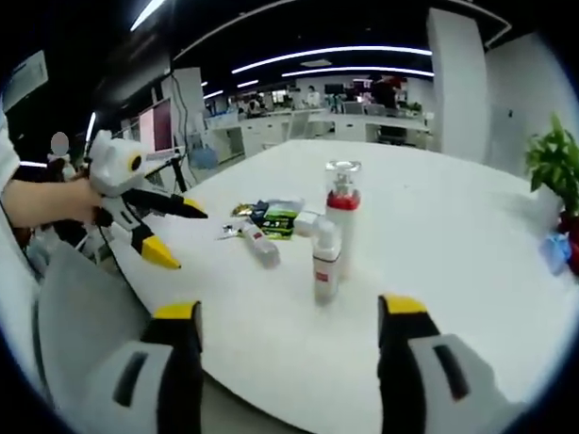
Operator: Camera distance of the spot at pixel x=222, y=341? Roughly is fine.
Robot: ~21 centimeters
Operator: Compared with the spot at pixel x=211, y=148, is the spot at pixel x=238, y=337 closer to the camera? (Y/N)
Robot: Y
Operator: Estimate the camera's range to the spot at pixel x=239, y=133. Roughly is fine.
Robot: ~350 centimeters
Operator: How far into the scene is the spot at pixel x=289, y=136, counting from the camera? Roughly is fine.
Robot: ~191 centimeters
